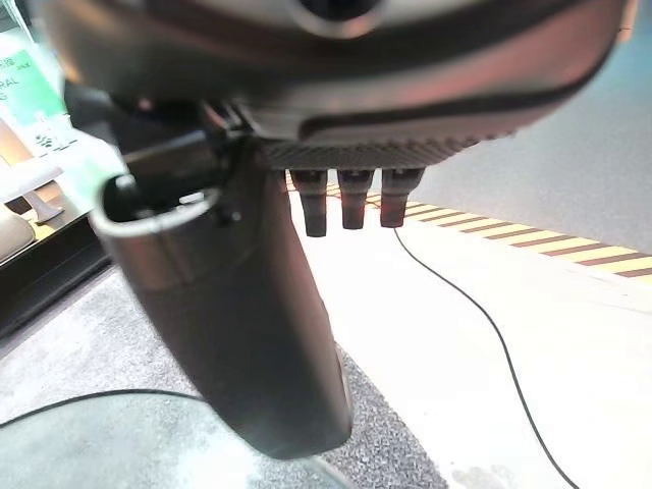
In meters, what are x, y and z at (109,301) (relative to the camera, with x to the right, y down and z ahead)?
(-0.581, 0.127, 0.832)

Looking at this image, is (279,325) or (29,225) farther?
(29,225)

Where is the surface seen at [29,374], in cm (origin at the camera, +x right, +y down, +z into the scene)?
(-67.4, 27.5, 69.3)

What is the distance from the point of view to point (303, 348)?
2.93 inches

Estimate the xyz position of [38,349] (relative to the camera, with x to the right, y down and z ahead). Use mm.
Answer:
(-705, 236, 751)

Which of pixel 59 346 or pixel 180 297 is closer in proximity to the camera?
pixel 180 297

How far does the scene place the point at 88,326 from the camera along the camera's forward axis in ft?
2.517

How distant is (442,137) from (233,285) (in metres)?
0.050

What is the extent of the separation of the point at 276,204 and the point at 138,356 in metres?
0.711

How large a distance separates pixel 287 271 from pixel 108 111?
0.042 meters

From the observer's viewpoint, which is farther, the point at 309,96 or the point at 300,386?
the point at 300,386

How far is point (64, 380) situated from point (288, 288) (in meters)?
0.833

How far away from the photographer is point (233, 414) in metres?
0.072

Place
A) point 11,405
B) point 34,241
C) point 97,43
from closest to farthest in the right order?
point 97,43 < point 11,405 < point 34,241

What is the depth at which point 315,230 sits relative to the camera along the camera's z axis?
151 millimetres

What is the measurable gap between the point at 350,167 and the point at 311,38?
0.118 ft

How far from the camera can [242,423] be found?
0.074 meters

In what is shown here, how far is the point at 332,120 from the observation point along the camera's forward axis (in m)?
0.054

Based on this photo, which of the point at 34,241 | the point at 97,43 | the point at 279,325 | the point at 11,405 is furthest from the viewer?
the point at 34,241

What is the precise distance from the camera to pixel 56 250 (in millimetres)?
920

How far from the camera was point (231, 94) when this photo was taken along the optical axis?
0.049 meters

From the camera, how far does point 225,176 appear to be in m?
0.056

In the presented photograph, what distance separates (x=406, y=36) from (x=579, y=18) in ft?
0.079
